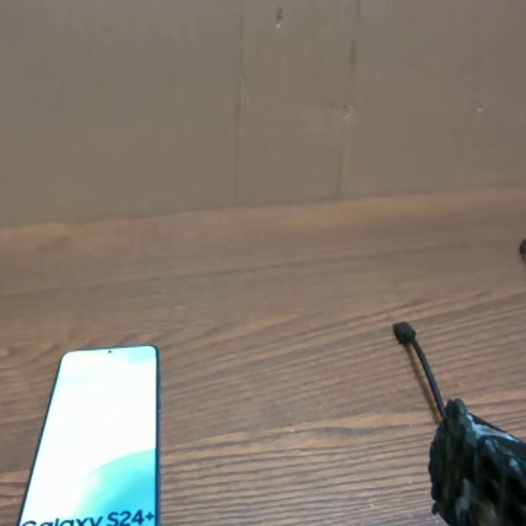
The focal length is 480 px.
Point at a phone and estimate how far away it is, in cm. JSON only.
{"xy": [91, 488], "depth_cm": 26.6}
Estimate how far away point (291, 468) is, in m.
0.29
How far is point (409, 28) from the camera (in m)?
0.58
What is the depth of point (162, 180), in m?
0.61
